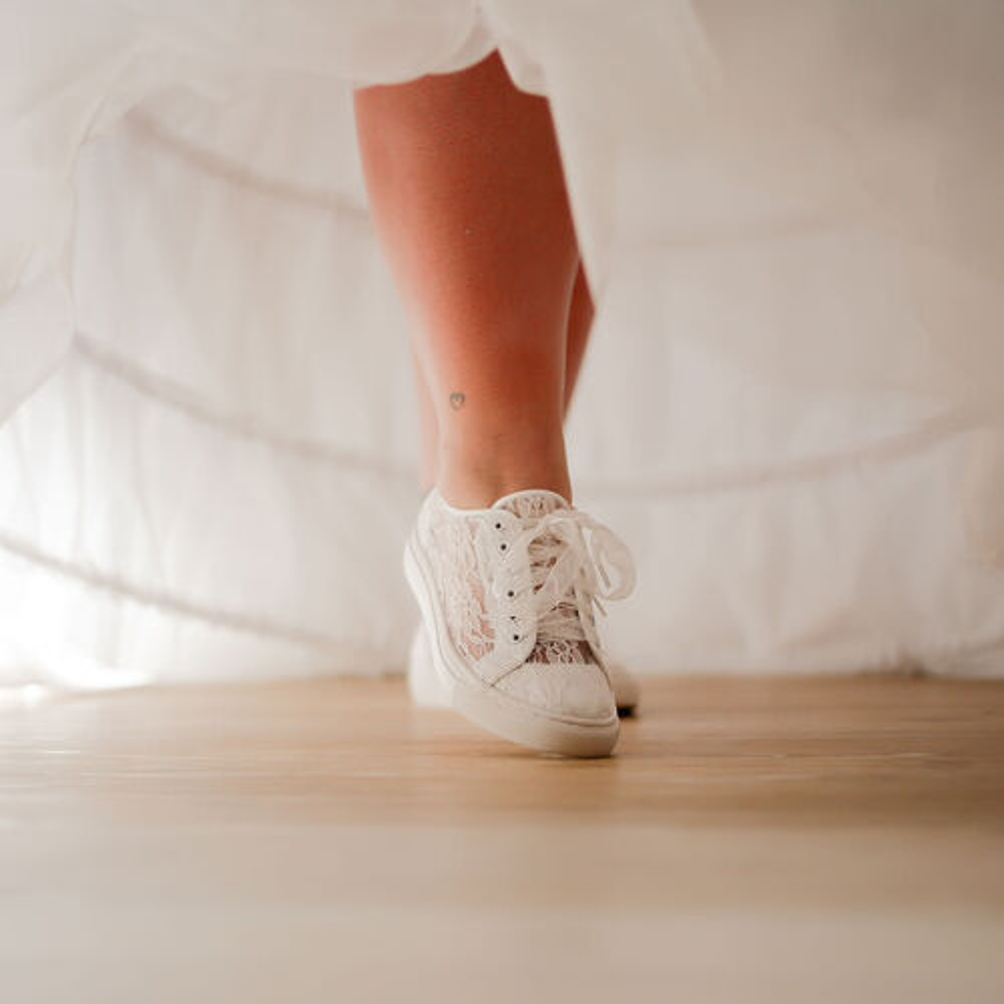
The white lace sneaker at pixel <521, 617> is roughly 120 millimetres across.
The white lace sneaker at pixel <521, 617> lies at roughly 994 millimetres from the camera.
